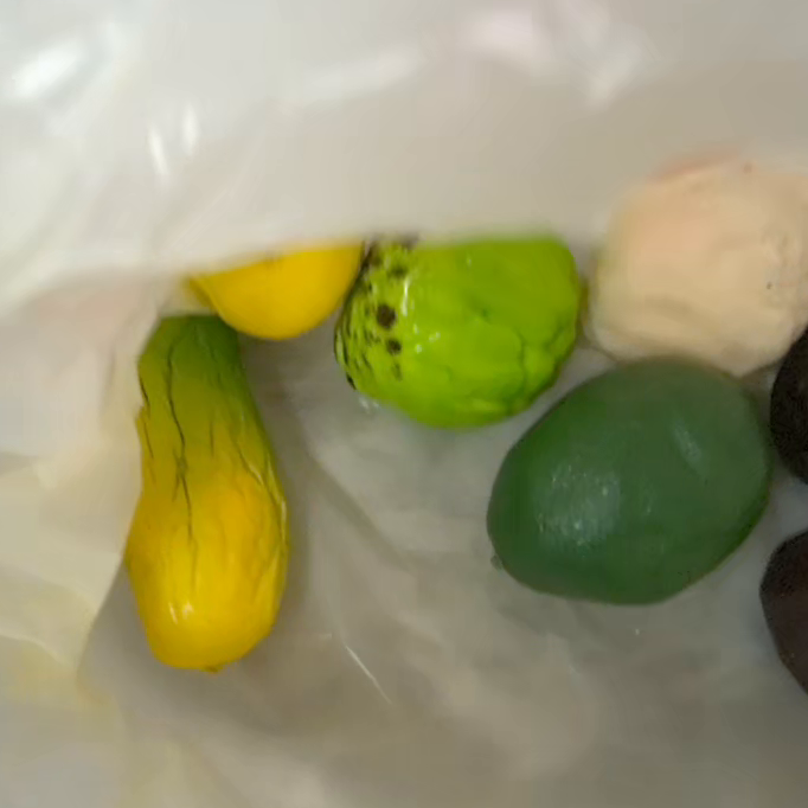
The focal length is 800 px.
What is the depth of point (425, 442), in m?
0.284
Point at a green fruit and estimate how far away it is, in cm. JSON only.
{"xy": [629, 494], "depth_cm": 21.6}
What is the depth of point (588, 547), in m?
0.221
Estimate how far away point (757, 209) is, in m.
0.233
